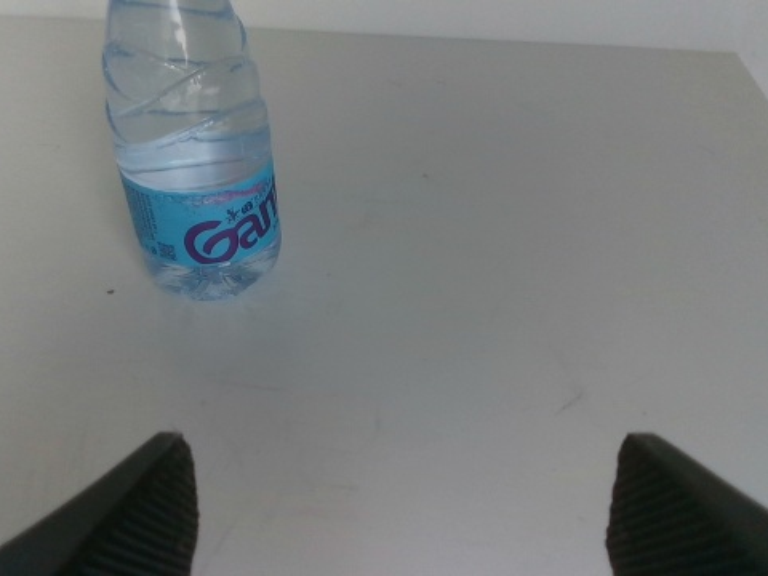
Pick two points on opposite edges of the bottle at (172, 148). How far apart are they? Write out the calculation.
Real size: about 6.3 cm
Edges: (116, 154), (269, 138)
Apparent size = sqrt((269 - 116)^2 + (154 - 138)^2) = 154 px
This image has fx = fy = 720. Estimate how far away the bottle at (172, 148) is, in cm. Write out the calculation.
Depth = focal length * real size / apparent size = 720 * 6.3 / 154 = 29.5 cm
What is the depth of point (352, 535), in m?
0.251
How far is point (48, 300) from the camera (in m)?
0.342
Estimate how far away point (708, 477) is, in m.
0.099
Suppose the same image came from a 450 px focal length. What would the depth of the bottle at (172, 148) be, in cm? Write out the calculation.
Depth = focal length * real size / apparent size = 450 * 6.3 / 154 = 18.4 cm
